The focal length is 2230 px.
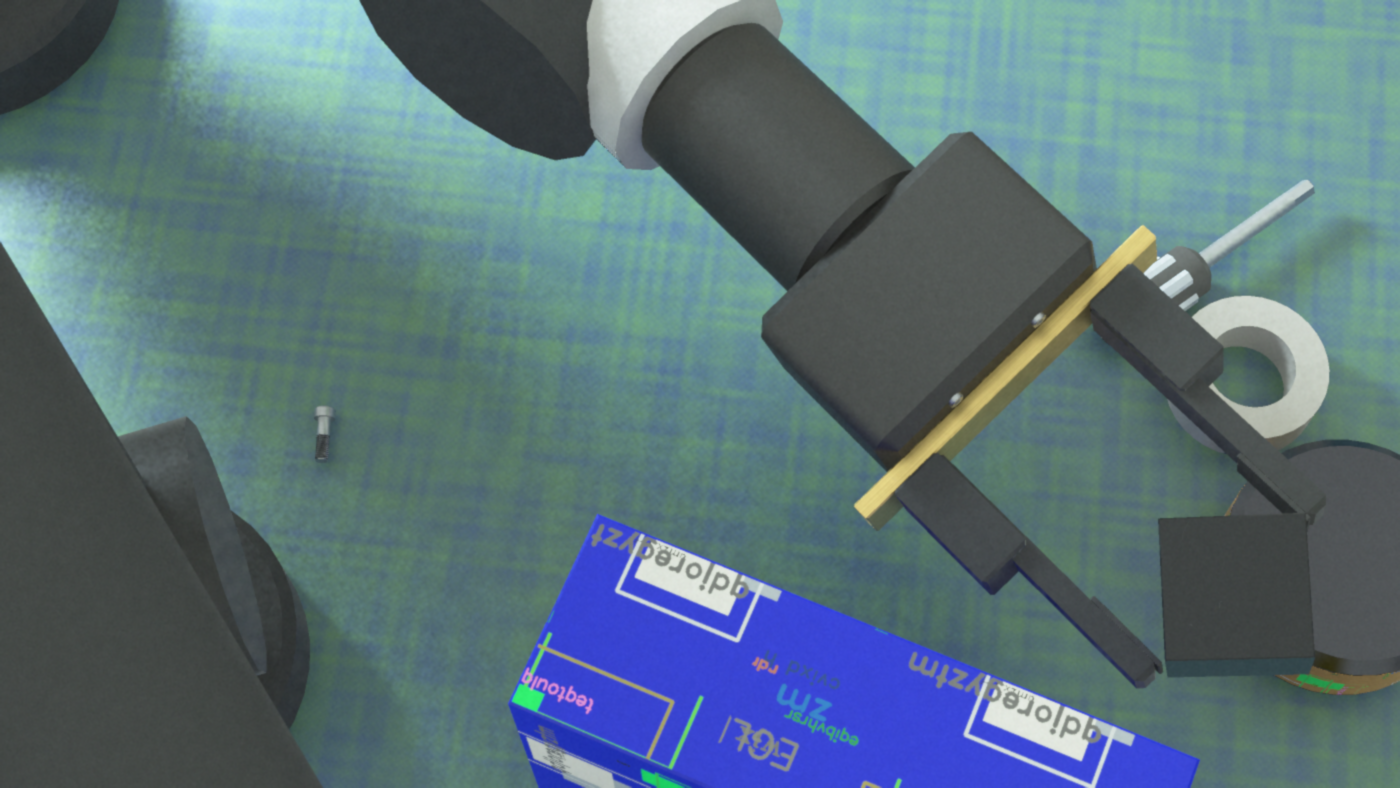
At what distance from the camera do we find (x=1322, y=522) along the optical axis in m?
0.765

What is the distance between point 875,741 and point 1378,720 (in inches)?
11.05

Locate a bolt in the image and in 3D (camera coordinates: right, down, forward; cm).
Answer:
[323, 431], at (-13.7, 1.4, 81.2)

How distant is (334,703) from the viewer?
0.781 m

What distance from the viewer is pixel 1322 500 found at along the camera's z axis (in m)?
0.636

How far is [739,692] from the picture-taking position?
576mm

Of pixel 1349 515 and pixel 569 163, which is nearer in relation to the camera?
pixel 1349 515

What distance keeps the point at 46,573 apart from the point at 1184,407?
384 mm

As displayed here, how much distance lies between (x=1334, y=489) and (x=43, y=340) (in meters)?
0.505

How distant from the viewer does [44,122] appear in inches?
34.19

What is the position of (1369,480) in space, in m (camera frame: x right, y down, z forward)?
(0.232, 0.030, 0.771)

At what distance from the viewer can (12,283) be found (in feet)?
1.302

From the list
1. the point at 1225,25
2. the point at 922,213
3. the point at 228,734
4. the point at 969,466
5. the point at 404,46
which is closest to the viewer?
the point at 228,734

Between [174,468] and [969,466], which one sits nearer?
[174,468]

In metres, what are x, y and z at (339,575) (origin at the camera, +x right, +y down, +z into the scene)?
(-0.129, 0.065, 0.798)

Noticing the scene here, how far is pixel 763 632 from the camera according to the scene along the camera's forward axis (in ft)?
1.910

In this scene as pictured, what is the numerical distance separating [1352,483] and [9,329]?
519mm

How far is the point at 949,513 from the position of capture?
0.655 meters
